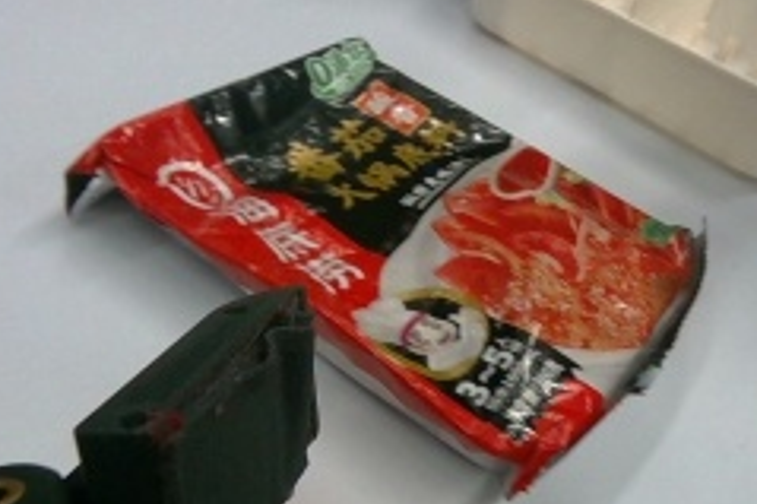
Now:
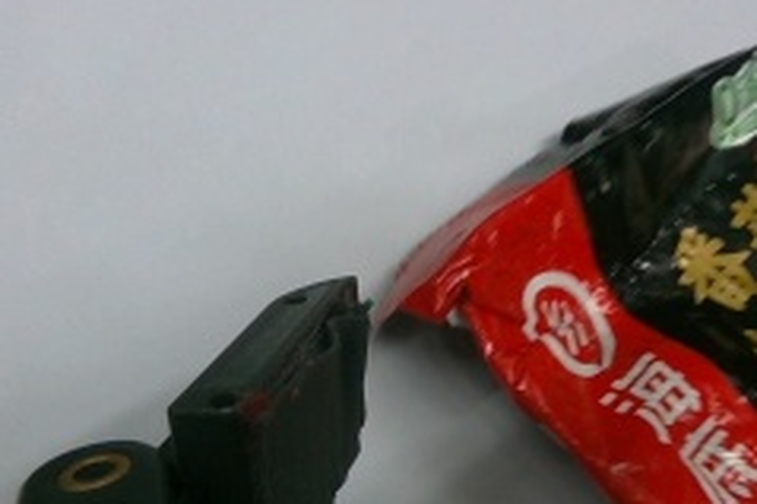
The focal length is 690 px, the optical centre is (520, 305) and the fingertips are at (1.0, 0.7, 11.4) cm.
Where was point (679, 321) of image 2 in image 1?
[280, 185]
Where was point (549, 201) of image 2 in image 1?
[176, 122]
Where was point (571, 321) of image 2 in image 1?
[198, 185]
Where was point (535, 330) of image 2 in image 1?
[166, 183]
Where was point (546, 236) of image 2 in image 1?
[176, 142]
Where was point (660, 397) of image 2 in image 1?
[249, 210]
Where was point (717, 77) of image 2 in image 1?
[309, 56]
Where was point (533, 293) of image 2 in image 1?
[168, 171]
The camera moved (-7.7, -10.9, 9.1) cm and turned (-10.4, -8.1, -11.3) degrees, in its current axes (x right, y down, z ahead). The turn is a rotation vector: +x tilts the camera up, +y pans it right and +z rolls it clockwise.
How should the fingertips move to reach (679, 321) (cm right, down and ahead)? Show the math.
In image 1: (280, 185)
Lens distortion: small
Corrected for the turn = (280, 185) rotated by (10.4, 8.1, 11.3) degrees = (415, 21)
Disparity in y = 21 − 321 = -300 px
Pixels from centre = 21 − 305 = -284 px
Depth = (focal length × move down − pixels from centre × move ahead) ÷ disparity = (690 × (-10.9) − (-284) × 9.1) ÷ (-300) = (-7521 − (-2584.4)) ÷ (-300) = -4936.6 ÷ (-300) = 16.5 cm
Right of the camera = (x − centre x) × depth ÷ focal length = (679 − 520) × 16.5 ÷ 690 = 3.8 cm
Down from the camera = (y − centre y) × depth ÷ focal length = (321 − 305) × 16.5 ÷ 690 = 0.4 cm
From the fingertips = (right, down, depth) − fingertips = (3.8, 0.4, 16.5) − (1.0, 0.7, 11.4) = (2.8, -0.3, 5.1) cm
Would closing now pinch that exact spot? no
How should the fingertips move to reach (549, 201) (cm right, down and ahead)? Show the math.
In image 1: (176, 122)
Lens distortion: small
Corrected for the turn = (176, 122) rotated by (10.4, 8.1, 11.3) degrees = (324, -63)
Disparity in y = -63 − 201 = -264 px
Pixels from centre = -63 − 305 = -368 px
Depth = (focal length × move down − pixels from centre × move ahead) ÷ disparity = (690 × (-10.9) − (-368) × 9.1) ÷ (-264) = (-7521 − (-3348.8)) ÷ (-264) = -4172.2 ÷ (-264) = 15.8 cm
Right of the camera = (x − centre x) × depth ÷ focal length = (549 − 520) × 15.8 ÷ 690 = 0.7 cm
Down from the camera = (y − centre y) × depth ÷ focal length = (201 − 305) × 15.8 ÷ 690 = -2.4 cm
From the fingertips = (right, down, depth) − fingertips = (0.7, -2.4, 15.8) − (1.0, 0.7, 11.4) = (-0.3, -3.1, 4.4) cm
Would closing now pinch that exact spot? no
